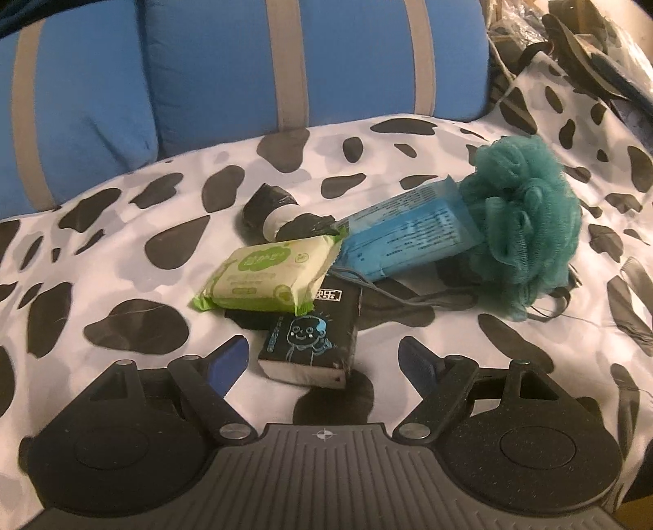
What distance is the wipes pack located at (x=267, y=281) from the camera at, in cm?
That's 17.3 centimetres.

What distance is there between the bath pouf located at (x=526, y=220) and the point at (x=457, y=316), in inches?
About 3.2 inches.

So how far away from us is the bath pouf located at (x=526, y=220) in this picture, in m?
It's roughly 0.150 metres from the lens.

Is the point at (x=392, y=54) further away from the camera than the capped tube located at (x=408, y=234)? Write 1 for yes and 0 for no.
1

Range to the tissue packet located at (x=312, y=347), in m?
It's roughly 0.160 metres from the lens.

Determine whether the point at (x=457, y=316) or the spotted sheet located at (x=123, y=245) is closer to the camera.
The point at (x=457, y=316) is closer to the camera.

